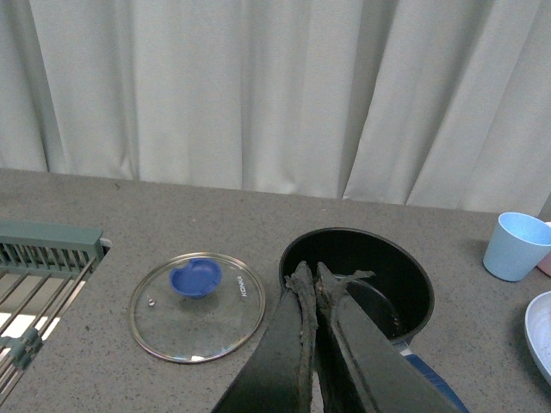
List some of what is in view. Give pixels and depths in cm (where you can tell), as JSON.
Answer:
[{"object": "green dish rack", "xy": [39, 285], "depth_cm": 53.0}, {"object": "lid", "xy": [196, 305], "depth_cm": 44.3}, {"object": "pot", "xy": [370, 268]}]

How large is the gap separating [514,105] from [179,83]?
56.2 centimetres

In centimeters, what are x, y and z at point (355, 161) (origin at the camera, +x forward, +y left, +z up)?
(62.3, -14.7, 9.1)

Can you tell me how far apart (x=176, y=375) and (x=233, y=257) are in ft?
0.627

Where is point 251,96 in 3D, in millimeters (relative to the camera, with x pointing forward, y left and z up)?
(594, 40, 199)

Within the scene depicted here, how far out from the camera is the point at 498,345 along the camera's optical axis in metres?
0.427

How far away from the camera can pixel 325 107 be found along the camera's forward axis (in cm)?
57.0

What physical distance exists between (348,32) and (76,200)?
0.545 m

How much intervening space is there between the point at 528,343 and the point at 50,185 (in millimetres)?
804

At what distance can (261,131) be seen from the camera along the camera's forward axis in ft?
2.052

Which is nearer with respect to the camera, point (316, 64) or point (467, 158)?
point (316, 64)

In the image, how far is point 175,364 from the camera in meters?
0.375

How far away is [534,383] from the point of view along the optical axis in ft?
1.272

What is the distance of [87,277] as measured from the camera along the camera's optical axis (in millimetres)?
568

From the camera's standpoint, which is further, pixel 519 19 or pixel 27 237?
pixel 27 237

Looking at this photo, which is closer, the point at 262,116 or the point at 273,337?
the point at 273,337

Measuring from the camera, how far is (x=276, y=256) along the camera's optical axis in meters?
0.532

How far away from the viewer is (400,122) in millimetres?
583
